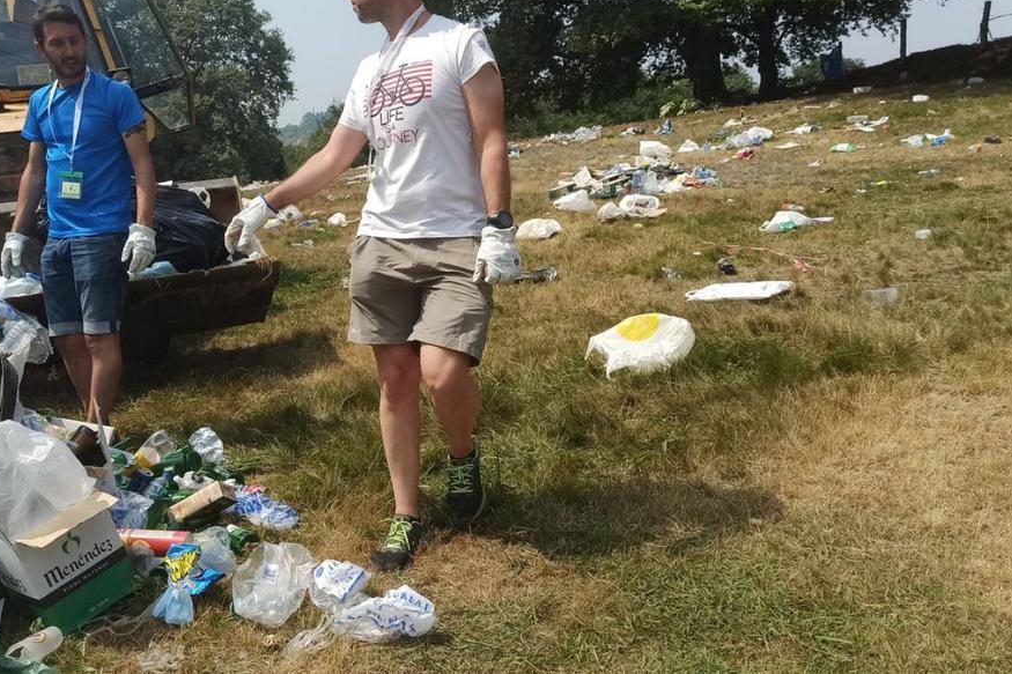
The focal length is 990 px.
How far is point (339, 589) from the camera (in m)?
2.543
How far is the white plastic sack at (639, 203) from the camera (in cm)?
824.2
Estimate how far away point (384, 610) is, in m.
2.402
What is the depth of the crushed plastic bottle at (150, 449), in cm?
359.4
